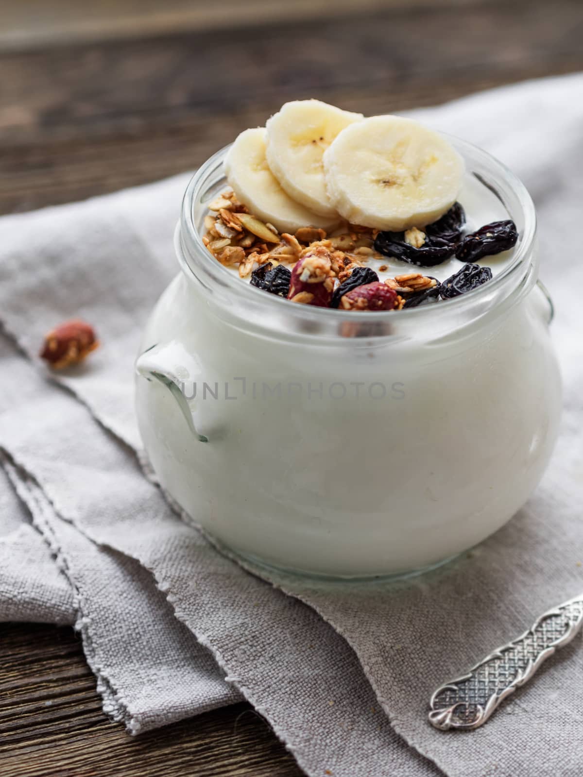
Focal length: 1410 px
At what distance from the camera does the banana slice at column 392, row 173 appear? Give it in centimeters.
It's about 32.2 centimeters away.
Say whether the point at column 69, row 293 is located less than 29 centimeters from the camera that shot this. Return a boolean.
false
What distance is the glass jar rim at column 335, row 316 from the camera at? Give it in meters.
It's 0.286 meters away.
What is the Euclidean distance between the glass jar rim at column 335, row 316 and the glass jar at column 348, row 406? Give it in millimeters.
The distance is about 21 millimeters.
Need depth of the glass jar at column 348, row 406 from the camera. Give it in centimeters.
That's 29.7 centimeters.
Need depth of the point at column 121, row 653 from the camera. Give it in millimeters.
I'd say 320 millimeters.
